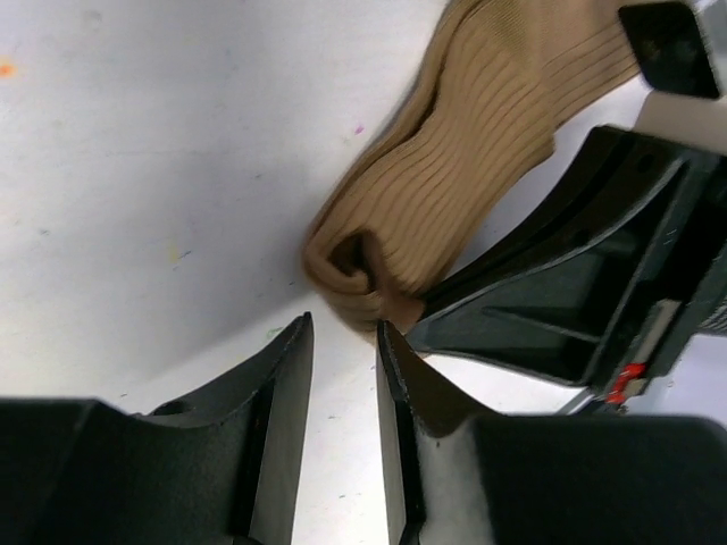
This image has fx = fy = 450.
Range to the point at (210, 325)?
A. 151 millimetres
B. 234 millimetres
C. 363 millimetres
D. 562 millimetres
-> A. 151 millimetres
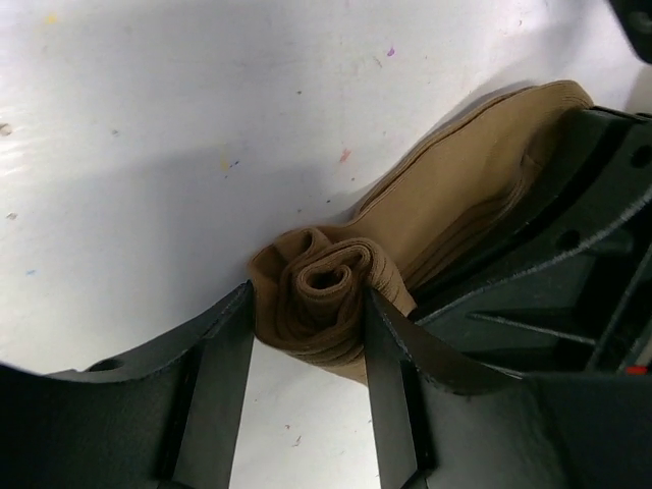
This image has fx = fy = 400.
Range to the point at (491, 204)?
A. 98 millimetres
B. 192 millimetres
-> B. 192 millimetres
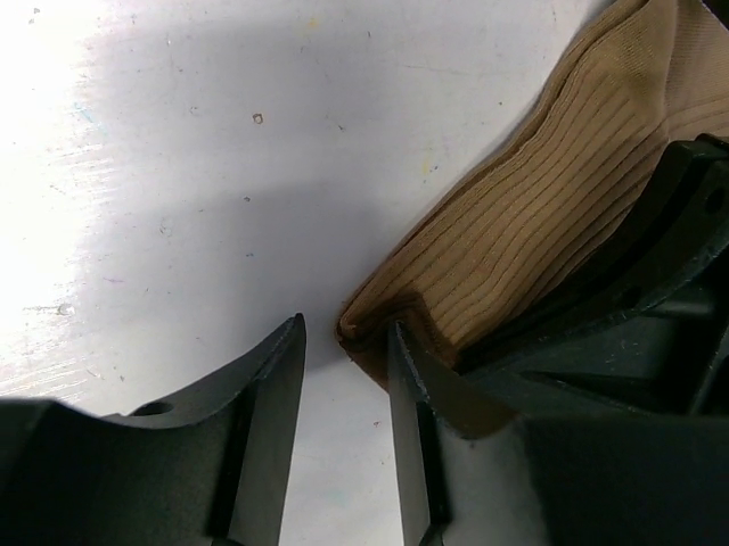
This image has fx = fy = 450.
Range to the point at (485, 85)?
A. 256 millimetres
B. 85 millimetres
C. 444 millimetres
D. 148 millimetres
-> D. 148 millimetres
